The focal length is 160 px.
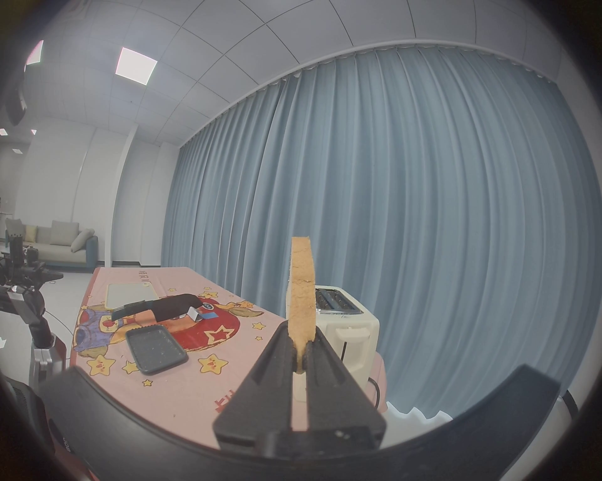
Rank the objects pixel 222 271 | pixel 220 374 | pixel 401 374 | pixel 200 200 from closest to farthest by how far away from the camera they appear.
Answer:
pixel 220 374, pixel 401 374, pixel 222 271, pixel 200 200

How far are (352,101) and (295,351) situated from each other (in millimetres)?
1440

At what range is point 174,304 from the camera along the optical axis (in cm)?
37.8

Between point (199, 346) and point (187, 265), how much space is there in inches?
88.04

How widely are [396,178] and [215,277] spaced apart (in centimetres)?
181.2

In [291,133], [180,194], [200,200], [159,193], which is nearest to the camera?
[291,133]

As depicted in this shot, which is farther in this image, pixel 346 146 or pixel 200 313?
pixel 346 146

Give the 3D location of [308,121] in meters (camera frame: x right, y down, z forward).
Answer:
(0.057, -0.928, 1.095)

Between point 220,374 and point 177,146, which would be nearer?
point 220,374

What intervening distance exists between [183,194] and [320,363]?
10.364 feet

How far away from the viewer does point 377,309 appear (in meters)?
0.79

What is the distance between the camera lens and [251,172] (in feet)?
4.58

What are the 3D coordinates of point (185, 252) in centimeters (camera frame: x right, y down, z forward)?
(-170.7, 18.2, 209.6)

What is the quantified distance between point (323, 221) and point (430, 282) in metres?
0.69

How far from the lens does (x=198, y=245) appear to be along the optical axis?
186.7 cm

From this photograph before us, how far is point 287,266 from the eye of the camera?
3.870 feet

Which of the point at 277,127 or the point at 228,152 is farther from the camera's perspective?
the point at 228,152

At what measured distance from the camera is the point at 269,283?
120.0 centimetres

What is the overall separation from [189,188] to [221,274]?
5.567 feet

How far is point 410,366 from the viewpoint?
67.3 centimetres

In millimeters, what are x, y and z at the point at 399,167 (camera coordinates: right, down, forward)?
(550, -406, 779)

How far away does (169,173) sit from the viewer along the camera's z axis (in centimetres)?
286.9

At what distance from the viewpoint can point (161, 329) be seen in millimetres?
294
